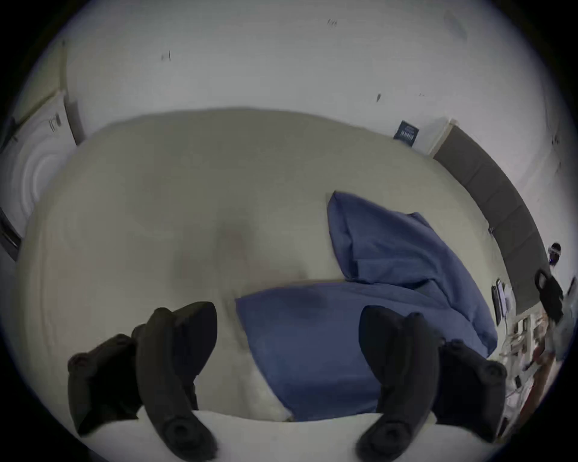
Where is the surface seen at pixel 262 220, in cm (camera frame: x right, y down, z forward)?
(-3.9, -1.7, 24.3)

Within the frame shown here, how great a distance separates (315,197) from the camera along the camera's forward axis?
0.295 meters

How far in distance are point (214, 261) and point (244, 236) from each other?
52 mm

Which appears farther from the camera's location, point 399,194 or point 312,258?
point 399,194

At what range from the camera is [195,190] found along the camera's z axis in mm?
252

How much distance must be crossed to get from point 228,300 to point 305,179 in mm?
254

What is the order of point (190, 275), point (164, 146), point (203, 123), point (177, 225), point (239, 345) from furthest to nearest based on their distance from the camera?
point (203, 123) → point (164, 146) → point (177, 225) → point (190, 275) → point (239, 345)

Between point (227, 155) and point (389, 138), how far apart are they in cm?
82.8

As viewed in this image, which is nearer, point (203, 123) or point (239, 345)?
point (239, 345)

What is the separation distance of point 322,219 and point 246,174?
0.160 m

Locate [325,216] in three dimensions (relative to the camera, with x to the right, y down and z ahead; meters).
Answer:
(0.058, -0.026, 0.273)

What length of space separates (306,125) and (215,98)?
416 mm

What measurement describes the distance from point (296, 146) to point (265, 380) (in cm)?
46.1

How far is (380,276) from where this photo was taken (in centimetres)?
23.1

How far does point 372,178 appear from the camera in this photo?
389mm

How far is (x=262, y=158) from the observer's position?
0.339m

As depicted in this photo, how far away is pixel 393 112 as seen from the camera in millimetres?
660

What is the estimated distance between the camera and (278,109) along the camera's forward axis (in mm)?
613

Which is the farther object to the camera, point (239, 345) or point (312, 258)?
point (312, 258)

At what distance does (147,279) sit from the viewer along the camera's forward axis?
0.157 meters

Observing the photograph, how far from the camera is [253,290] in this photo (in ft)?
0.602

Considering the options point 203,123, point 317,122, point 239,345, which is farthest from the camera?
point 317,122

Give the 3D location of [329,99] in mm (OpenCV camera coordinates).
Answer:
(184, -604, 612)
